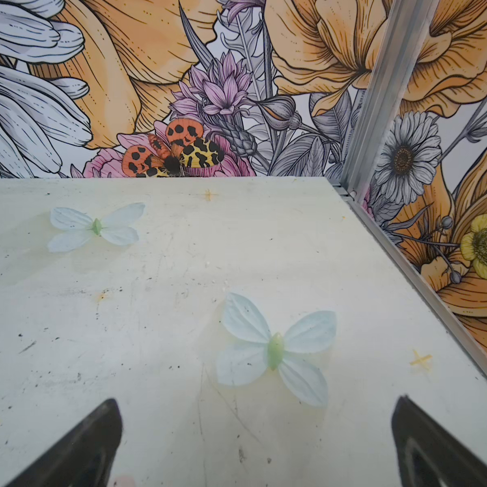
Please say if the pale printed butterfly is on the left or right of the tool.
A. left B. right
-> B.
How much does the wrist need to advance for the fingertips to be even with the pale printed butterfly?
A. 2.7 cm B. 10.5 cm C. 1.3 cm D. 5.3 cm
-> B.
